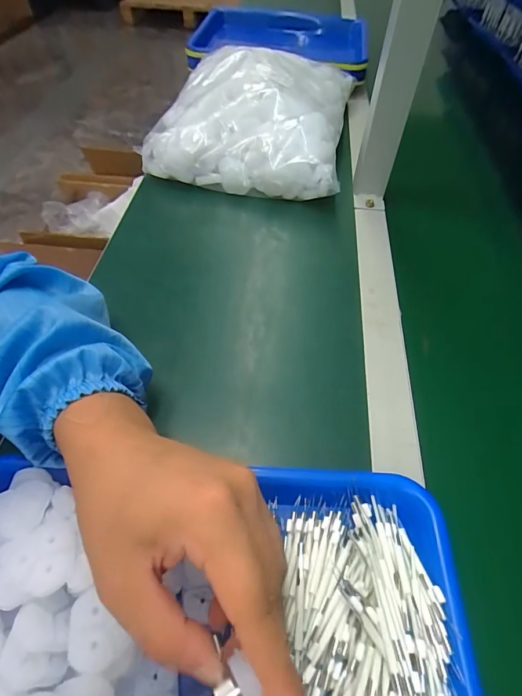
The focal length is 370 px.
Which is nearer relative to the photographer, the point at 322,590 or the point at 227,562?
the point at 227,562

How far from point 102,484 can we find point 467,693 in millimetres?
222

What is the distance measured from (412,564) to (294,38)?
36.28 inches

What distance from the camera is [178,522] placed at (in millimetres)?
163

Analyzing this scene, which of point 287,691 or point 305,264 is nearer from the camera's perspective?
point 287,691

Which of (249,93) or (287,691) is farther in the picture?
(249,93)

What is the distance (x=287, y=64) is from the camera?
51.3 cm

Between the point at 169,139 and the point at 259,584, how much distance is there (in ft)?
1.627

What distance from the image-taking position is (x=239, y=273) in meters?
0.424

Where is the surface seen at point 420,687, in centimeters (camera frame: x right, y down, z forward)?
(8.4, 17.9, 19.7)

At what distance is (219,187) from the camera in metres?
0.492

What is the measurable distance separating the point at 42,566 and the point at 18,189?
1692 millimetres

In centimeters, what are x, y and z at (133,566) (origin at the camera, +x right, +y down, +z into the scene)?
(-5.8, 9.9, 16.9)

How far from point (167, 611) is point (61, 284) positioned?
0.889 ft

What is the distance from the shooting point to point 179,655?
0.162 m

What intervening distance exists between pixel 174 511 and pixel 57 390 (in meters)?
0.115

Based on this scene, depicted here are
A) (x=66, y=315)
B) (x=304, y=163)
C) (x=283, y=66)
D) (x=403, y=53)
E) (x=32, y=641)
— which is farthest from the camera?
(x=283, y=66)

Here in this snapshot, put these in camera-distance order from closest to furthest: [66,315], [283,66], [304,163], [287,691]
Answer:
[287,691] → [66,315] → [304,163] → [283,66]

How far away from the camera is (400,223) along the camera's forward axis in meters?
0.568

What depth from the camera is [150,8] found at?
2.067 meters

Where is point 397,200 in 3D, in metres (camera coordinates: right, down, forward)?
(0.199, -0.215, 0.546)

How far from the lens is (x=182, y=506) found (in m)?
0.167

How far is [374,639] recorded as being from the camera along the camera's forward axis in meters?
0.208
